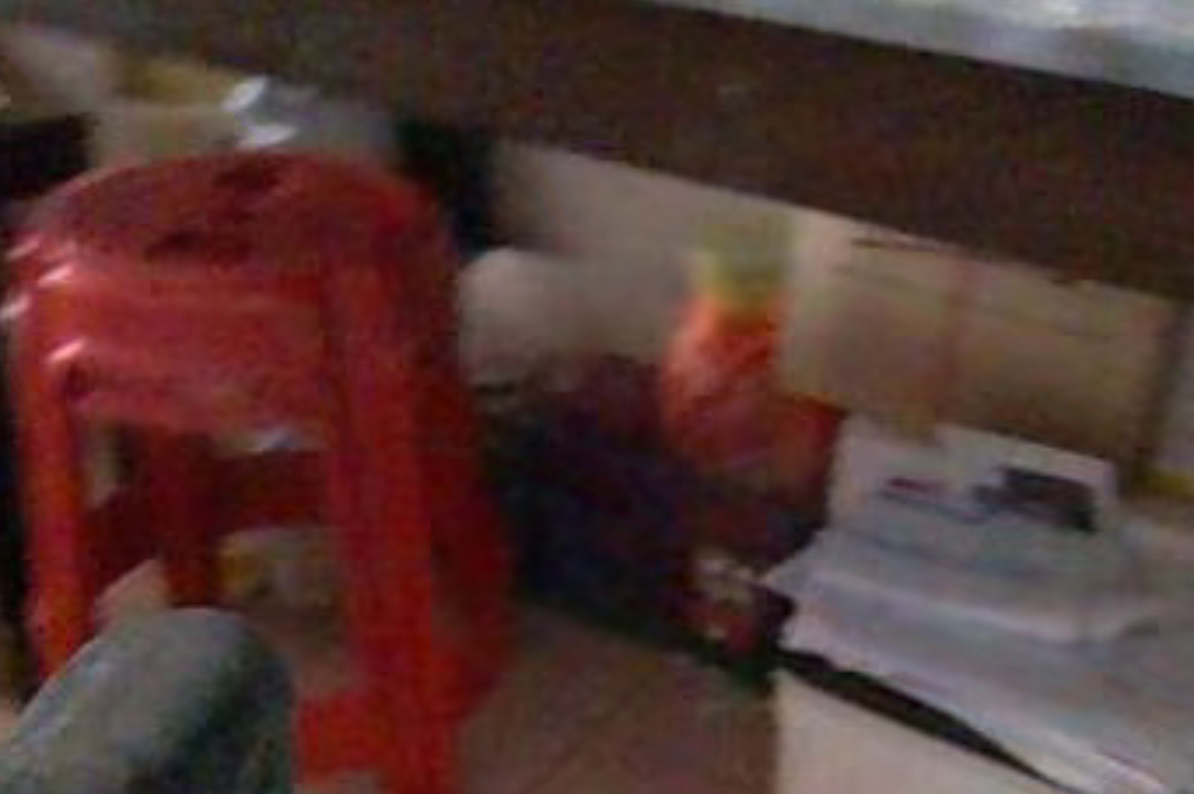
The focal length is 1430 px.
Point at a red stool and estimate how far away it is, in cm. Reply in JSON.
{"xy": [239, 390], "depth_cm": 93.0}
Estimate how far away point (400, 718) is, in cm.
108.3
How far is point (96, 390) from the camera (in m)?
0.943
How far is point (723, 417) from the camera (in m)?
1.240
